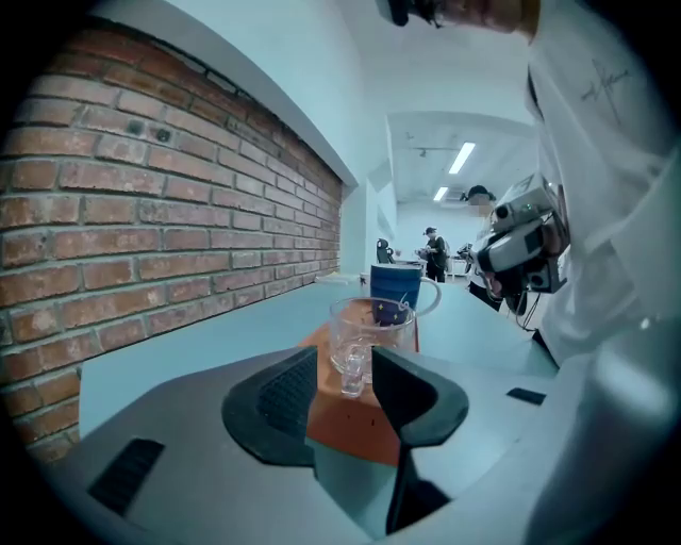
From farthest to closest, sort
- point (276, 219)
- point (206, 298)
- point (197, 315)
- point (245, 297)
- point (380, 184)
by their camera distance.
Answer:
1. point (380, 184)
2. point (276, 219)
3. point (245, 297)
4. point (206, 298)
5. point (197, 315)

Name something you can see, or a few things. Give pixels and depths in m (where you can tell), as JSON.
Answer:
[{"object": "glass cup", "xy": [368, 326]}, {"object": "blue mug", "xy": [396, 284], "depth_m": 0.199}]

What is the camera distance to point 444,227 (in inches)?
161.94

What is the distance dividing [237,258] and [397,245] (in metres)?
4.65

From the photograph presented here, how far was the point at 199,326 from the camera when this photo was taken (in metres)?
0.29

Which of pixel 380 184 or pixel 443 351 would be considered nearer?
pixel 443 351

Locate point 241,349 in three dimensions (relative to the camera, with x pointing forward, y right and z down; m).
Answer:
(0.252, -0.192, 0.146)

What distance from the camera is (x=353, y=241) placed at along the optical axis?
1.12 m

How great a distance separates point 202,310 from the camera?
32.0 cm

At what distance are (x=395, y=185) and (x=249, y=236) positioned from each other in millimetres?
4751

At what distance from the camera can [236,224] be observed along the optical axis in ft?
1.32

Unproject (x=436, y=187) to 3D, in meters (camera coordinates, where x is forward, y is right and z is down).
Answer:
(3.905, 2.627, -2.382)

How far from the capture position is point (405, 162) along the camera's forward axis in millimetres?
2976

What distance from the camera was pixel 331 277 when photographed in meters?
0.91

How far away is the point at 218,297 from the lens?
0.36 metres

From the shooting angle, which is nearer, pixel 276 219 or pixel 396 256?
pixel 276 219

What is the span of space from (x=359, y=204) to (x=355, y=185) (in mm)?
144

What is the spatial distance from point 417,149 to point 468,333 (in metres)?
3.46
